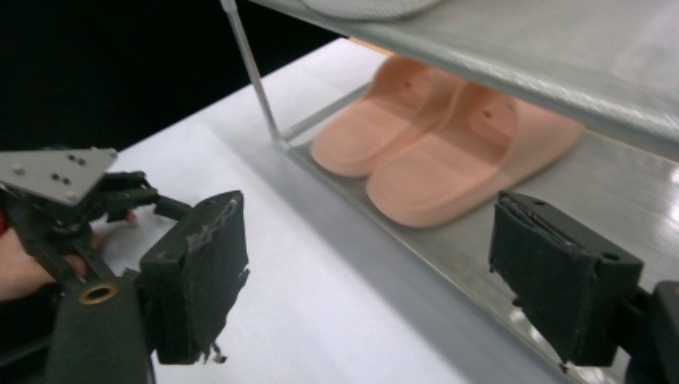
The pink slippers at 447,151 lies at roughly 0.338 m from the camera.
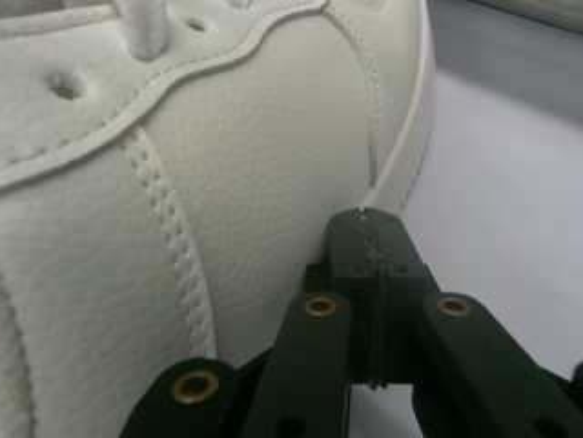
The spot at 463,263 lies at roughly 0.129 m from the camera.
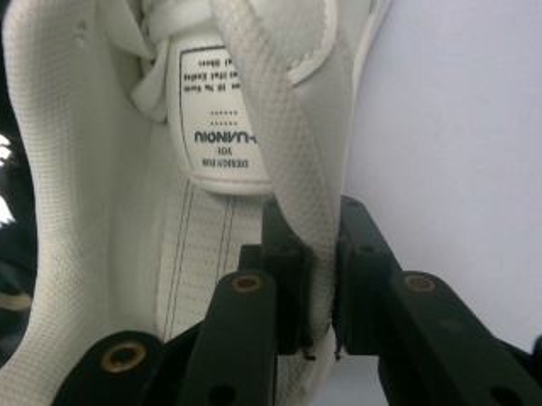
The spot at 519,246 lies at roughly 0.136 m from the camera.
